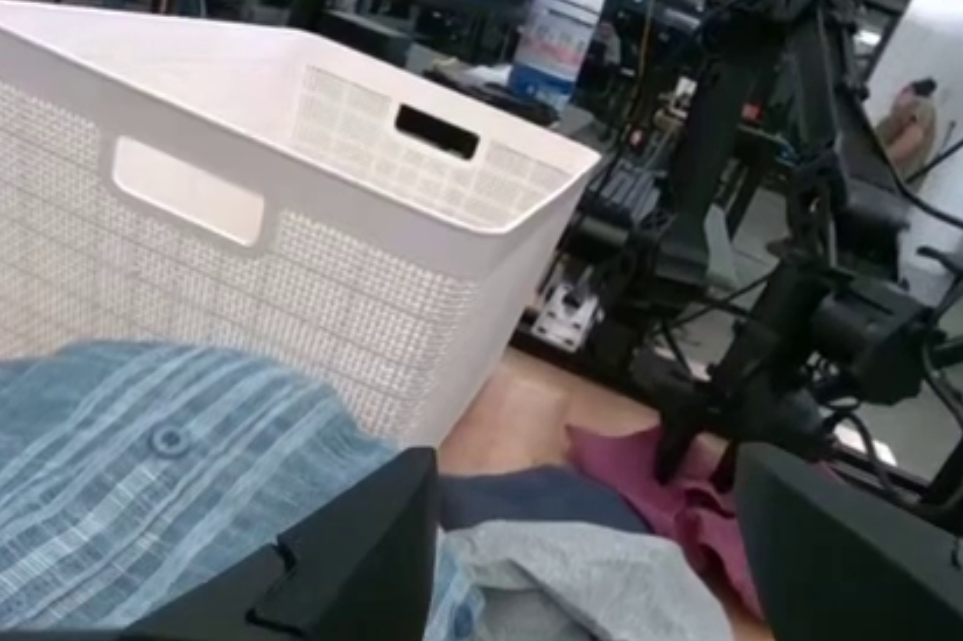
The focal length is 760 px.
Which way should you move, and how far in each direction, so you point directly at the grey cloth located at (586, 583), in cm?
Answer:
Slide 2.8 cm to the right and 19.9 cm down.
How far apart sideways are the gripper tips and the basket located at (250, 194), and in what direction, in cm?
Answer:
About 13.4 cm to the left, I think.
What lateral correction lines the TCP up with the striped towel located at (124, 460), in cm?
Answer:
For the striped towel located at (124, 460): 15.3 cm to the left.
Tell me how much farther the gripper must advance to line up with the basket located at (250, 194). Answer in cm.
Answer:
25.8 cm along the approach axis.
How far does the hand need to go straight ahead to be even with the navy cloth located at (549, 492), in cm?
Answer:
36.0 cm from the fingertips.
If the end effector travels 6 cm straight along where it's pointed, does it stop short of the striped towel located at (124, 460)? True or false?
Answer:
True.
